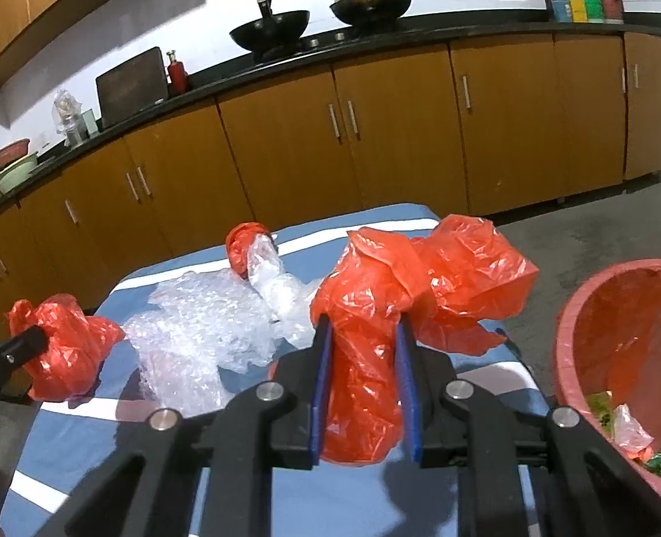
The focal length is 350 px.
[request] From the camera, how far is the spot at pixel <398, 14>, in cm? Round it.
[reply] Estimated at 103 centimetres.
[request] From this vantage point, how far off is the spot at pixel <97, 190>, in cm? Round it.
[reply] Around 112 centimetres.
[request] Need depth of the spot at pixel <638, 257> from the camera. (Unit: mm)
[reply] Estimated at 853 millimetres.
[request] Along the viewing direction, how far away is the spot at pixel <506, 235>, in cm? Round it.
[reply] Somewhere near 118 centimetres.
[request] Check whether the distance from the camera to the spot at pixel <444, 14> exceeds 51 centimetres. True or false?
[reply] True
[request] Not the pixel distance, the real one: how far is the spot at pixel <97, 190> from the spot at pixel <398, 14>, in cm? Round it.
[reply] Around 132 centimetres, point to point.
